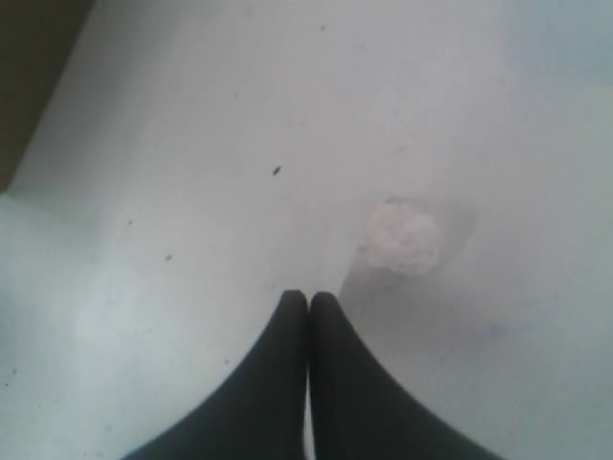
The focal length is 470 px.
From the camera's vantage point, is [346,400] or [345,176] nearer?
[346,400]

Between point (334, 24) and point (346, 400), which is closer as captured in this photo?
point (346, 400)

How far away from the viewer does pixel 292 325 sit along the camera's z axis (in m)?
0.099

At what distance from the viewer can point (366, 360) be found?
88 mm

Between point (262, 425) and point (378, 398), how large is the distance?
0.020 metres

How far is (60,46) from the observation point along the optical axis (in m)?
0.161

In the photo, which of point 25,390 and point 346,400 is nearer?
point 346,400

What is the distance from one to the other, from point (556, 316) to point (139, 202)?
12.7 cm

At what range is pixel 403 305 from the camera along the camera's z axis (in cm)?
13.3

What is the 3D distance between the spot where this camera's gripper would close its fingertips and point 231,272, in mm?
37

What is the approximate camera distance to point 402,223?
13.3cm

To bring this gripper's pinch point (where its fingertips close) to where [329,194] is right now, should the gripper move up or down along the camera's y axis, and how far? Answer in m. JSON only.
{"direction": "up", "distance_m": 0.037}

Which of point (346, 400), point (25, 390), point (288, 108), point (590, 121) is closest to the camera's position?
point (346, 400)

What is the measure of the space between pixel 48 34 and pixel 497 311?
0.164 m

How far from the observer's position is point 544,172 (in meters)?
0.124

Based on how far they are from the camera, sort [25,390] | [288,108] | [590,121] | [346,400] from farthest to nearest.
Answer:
1. [25,390]
2. [288,108]
3. [590,121]
4. [346,400]

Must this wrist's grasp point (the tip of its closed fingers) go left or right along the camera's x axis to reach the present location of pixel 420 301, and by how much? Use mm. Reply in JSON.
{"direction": "right", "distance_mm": 33}

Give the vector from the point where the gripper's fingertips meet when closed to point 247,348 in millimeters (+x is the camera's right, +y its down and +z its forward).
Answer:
(-17, 11, 25)

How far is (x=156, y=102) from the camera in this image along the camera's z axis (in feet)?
0.506

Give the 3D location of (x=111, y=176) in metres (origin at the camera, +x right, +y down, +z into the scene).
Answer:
(-0.065, -0.011, 0.158)

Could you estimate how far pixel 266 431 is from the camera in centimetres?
6.4

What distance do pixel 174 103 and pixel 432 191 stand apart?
0.280 feet

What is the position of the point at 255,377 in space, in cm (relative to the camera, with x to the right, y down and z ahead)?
(-0.9, 2.8, 8.0)

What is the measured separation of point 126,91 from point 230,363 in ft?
0.310

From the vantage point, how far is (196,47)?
0.495ft

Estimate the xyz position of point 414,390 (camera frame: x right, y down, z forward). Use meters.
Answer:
(0.030, 0.050, 0.132)

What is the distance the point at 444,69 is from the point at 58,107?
5.03 inches
